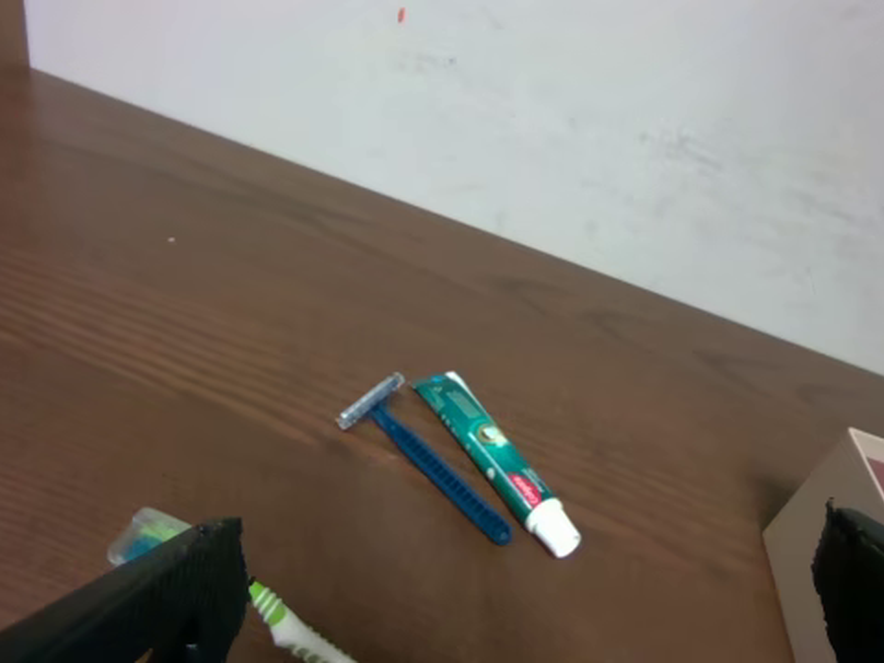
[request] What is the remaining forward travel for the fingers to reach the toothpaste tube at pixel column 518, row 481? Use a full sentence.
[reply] Depth-wise, along the approach, the toothpaste tube at pixel column 518, row 481 lies in front of the fingers by 180 mm.
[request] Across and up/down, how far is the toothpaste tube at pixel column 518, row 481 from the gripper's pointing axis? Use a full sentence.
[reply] Aligning the claw with the toothpaste tube at pixel column 518, row 481 in the end effector's frame takes 1 mm to the left and 138 mm down.
